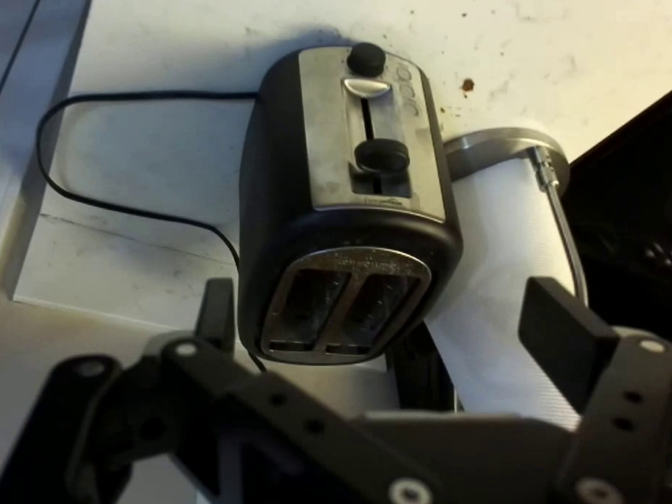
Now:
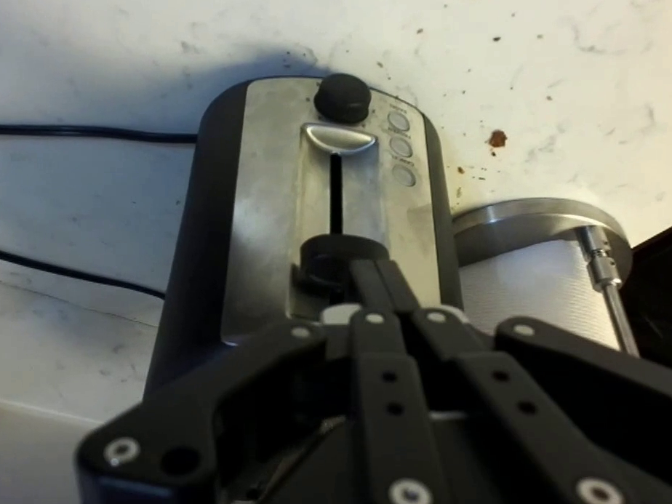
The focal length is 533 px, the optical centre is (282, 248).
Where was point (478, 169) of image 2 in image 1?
[454, 109]
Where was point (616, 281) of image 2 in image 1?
[555, 182]
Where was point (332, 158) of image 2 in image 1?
[362, 100]
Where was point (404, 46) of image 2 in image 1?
[401, 23]
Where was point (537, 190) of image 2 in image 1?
[498, 122]
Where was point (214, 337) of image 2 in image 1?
[306, 208]
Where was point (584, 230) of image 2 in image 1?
[533, 149]
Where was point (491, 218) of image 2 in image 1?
[465, 145]
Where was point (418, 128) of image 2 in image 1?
[417, 77]
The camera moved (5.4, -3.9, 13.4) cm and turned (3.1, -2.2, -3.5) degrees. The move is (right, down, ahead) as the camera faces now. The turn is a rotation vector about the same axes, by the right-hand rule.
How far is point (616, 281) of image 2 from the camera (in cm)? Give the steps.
Match in image 1: (555, 182)
Lens distortion: small
With the camera's turn undone = (555, 182) rotated by (-3.1, 2.2, 3.5) degrees = (583, 228)
Disparity in y = 228 - 281 = -53 px
Pixels from centre = 228 - 248 = -20 px
Depth = (focal length * move down - pixels from centre * move ahead) / disparity = (533 * (-3.9) - (-20) * 13.4) / (-53) = (-2078.7 - (-268)) / (-53) = -1810.7 / (-53) = 34.2 cm
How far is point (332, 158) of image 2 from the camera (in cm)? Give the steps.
Match in image 1: (362, 100)
Lens distortion: small
With the camera's turn undone = (362, 100) rotated by (-3.1, 2.2, 3.5) degrees = (390, 135)
Disparity in x = 390 - 332 = 58 px
Pixels from centre = 390 - 282 = 108 px
Depth = (focal length * move right - pixels from centre * move ahead) / disparity = (533 * 5.4 - 108 * 13.4) / 58 = (2878.2 - 1447.2) / 58 = 1431 / 58 = 24.7 cm
